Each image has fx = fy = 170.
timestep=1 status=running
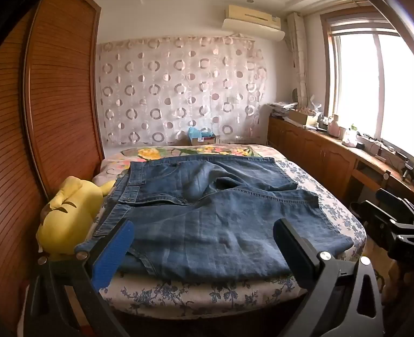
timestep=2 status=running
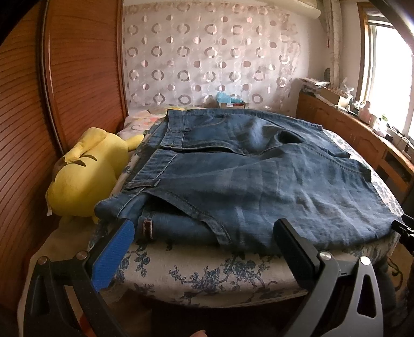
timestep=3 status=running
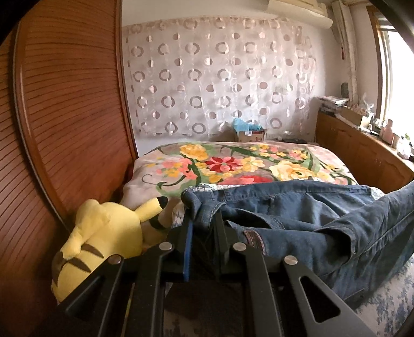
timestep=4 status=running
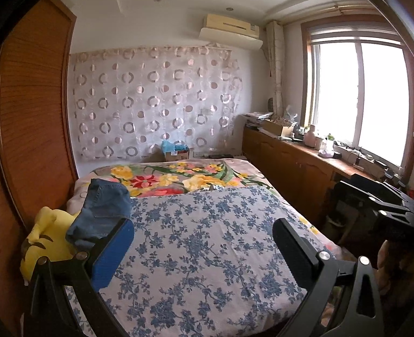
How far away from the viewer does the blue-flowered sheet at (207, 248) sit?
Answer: About 0.363 m.
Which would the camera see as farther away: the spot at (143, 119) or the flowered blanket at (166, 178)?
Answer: The more distant is the spot at (143, 119).
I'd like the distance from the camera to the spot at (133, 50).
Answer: Approximately 1.479 m.
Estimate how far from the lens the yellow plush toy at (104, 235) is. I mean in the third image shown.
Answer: Approximately 0.334 m.
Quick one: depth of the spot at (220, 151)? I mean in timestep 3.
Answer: Looks like 1.139 m.
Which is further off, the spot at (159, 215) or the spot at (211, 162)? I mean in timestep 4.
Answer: It's the spot at (211, 162).
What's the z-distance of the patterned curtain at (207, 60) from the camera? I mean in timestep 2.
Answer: It's about 1.663 m away.
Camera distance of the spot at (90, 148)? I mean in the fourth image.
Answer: It's about 1.743 m away.
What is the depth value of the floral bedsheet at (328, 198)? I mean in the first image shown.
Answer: Its depth is about 0.410 m.
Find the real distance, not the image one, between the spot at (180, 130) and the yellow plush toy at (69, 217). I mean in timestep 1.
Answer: The distance is about 1.830 m.
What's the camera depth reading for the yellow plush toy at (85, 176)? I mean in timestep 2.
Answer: 0.355 m from the camera.
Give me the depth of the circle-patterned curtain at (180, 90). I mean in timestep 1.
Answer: The depth is 1.885 m.
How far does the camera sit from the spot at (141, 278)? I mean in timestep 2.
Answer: The camera is 0.135 m from the spot at (141, 278).
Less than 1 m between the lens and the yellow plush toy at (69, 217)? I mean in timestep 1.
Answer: Yes
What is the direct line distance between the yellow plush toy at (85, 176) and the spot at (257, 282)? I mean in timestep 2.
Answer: That's roughly 0.443 m.
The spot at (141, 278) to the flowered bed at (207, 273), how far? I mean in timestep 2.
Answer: Straight line: 0.069 m.
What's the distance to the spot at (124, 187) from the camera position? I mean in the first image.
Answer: 0.444 m or so.
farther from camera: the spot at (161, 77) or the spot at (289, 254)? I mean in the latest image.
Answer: That's the spot at (161, 77).
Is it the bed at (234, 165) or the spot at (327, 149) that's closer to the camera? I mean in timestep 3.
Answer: The bed at (234, 165) is the nearer one.
